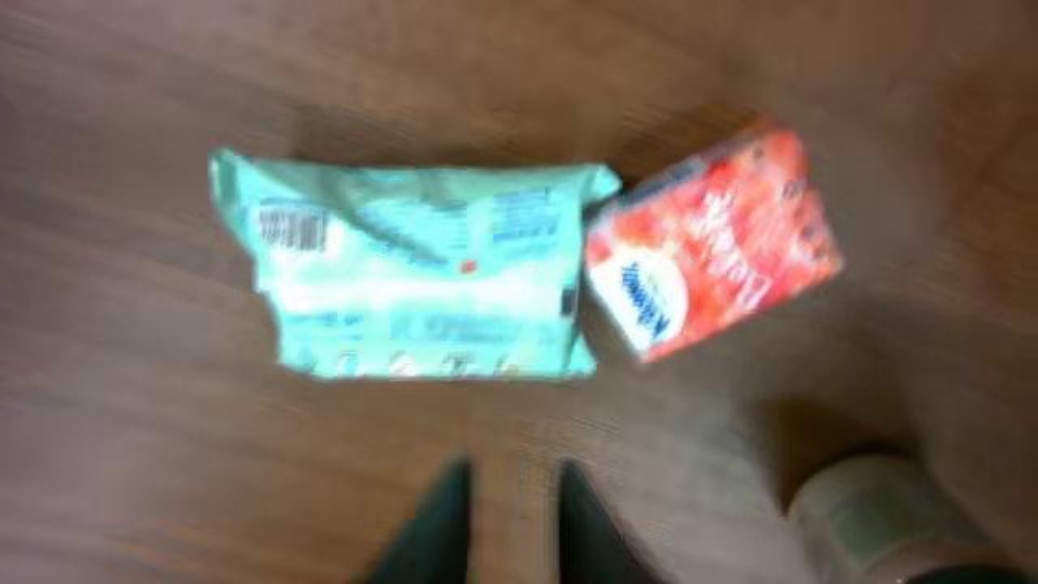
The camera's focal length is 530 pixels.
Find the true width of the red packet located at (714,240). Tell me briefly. It's about 0.072 metres across.
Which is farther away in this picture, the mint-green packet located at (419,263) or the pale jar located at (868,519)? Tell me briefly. The pale jar.
